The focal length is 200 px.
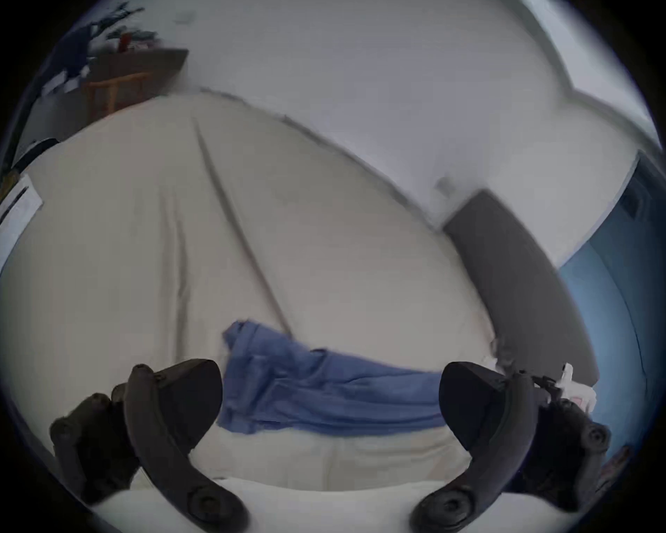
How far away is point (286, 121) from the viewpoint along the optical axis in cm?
96.5

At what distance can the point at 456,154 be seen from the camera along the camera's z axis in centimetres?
102.5

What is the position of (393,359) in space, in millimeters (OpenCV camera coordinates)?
(132, 203, 395)

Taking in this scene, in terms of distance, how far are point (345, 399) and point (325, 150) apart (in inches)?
48.64

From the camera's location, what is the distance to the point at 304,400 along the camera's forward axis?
23.8 centimetres

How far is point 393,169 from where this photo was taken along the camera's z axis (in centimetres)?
116.3

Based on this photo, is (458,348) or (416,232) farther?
(416,232)

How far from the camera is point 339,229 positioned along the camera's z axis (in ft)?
1.900

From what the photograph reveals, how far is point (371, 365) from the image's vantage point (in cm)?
33.7

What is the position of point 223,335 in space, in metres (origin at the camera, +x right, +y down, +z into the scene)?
(-0.149, 0.093, 0.234)

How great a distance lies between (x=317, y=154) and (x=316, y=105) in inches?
12.99

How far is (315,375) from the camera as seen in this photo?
26.9 centimetres

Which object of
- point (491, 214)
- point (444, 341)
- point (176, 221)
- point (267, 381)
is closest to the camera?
point (267, 381)

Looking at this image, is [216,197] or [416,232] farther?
[416,232]

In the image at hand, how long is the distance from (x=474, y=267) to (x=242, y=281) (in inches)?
54.02

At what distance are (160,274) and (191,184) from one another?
0.763 feet

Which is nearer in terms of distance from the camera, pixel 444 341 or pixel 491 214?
pixel 444 341

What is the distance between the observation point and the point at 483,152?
0.967 meters

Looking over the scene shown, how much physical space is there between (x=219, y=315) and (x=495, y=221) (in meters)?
1.577

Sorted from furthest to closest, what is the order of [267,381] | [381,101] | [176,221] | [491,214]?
1. [491,214]
2. [381,101]
3. [176,221]
4. [267,381]

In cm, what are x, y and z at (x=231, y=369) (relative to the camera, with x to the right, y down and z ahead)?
(-13.1, 13.3, 21.3)

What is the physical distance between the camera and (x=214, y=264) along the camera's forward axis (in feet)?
0.936

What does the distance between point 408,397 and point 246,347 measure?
32.1 centimetres
